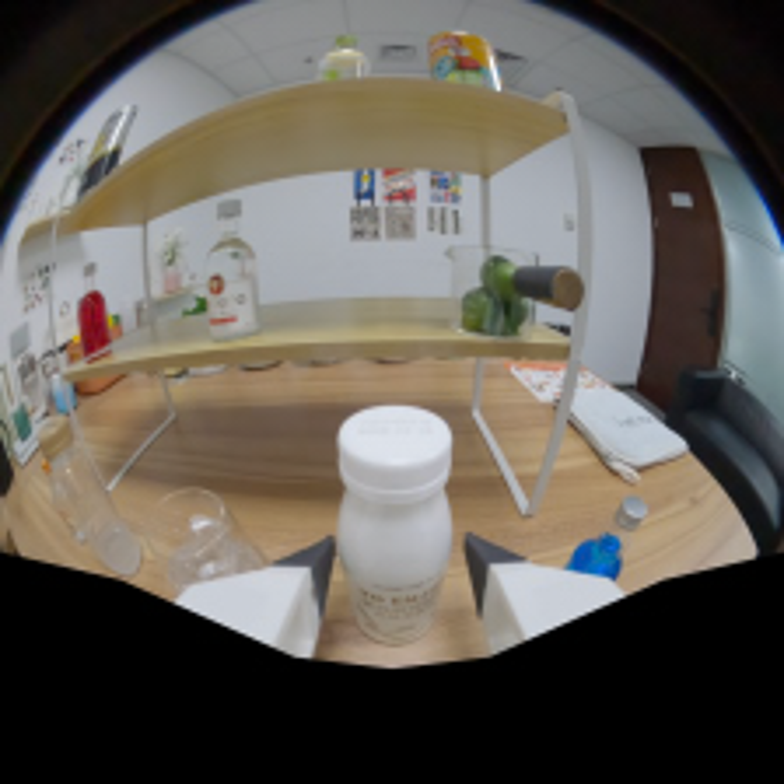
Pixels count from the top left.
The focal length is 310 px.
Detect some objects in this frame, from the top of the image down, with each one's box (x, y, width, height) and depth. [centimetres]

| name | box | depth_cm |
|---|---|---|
| clear glass cup | [444, 245, 92, 95] | 16.8 |
| green fruit | [480, 256, 38, 45] | 15.8 |
| green fruit | [462, 287, 42, 49] | 17.1 |
| green fruit | [504, 298, 24, 38] | 16.7 |
| white cloth bag | [570, 388, 120, 95] | 33.0 |
| clear glass cup | [147, 486, 123, 106] | 16.1 |
| clear glass bottle with cork | [567, 497, 81, 81] | 12.9 |

